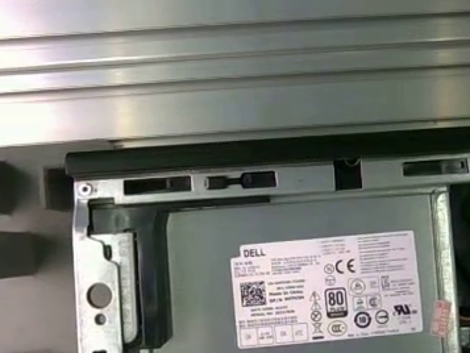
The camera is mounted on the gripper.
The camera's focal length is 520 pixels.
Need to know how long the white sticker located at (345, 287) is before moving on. Around 7.7 centimeters, longest side.
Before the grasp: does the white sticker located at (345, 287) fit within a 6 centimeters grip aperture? Yes
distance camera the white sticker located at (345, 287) 21.6 centimeters, roughly.
